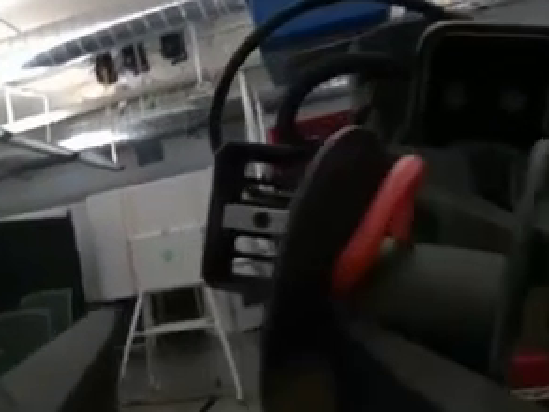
Relative to the camera, point 220,216 sits at a depth of 22 centimetres.
Point 489,403 sits 7 centimetres from the camera.
From where the picture was taken, point 225,403 is about 447 centimetres away.
Checking point 135,141 against point 94,390, the farther from the camera turns out to be point 135,141.
